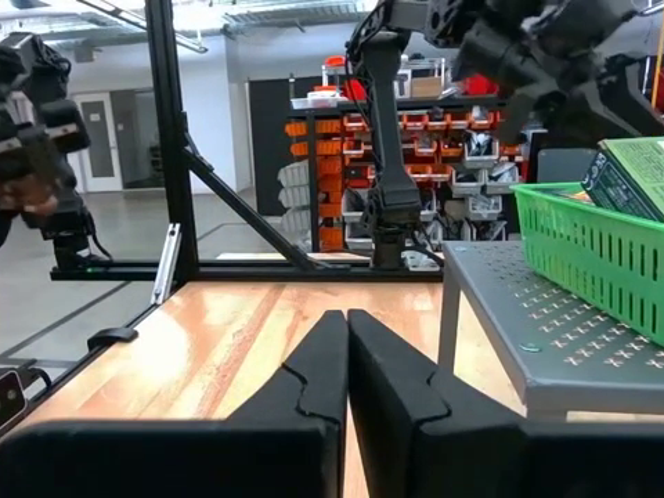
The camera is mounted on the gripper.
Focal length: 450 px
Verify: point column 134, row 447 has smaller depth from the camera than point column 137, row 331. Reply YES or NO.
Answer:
YES
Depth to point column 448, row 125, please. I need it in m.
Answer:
2.16 m
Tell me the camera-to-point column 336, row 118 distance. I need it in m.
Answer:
2.54 m
